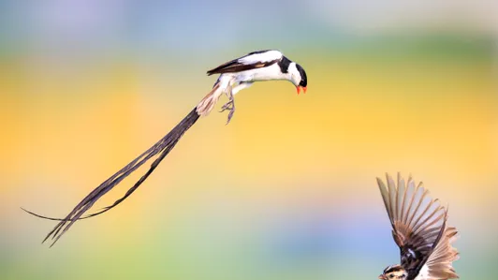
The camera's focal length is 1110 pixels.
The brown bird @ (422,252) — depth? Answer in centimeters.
117.0
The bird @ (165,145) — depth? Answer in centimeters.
104.0
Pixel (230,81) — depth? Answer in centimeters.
112.1
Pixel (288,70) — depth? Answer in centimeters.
116.5
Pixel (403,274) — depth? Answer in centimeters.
112.0
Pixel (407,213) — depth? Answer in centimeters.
120.3
